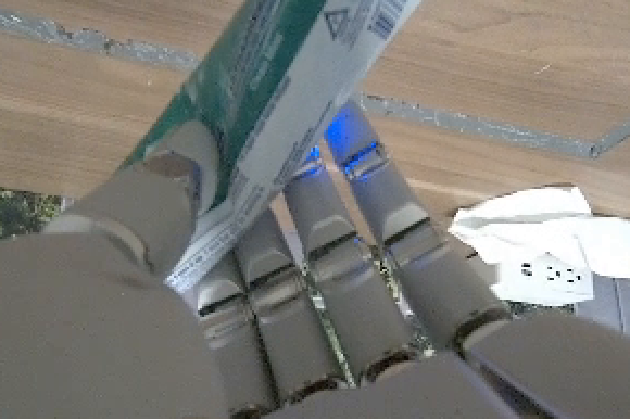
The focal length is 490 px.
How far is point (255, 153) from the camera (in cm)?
11.4
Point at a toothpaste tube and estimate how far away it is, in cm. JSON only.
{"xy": [298, 31], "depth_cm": 9.8}
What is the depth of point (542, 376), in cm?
7.1
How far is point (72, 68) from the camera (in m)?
0.318
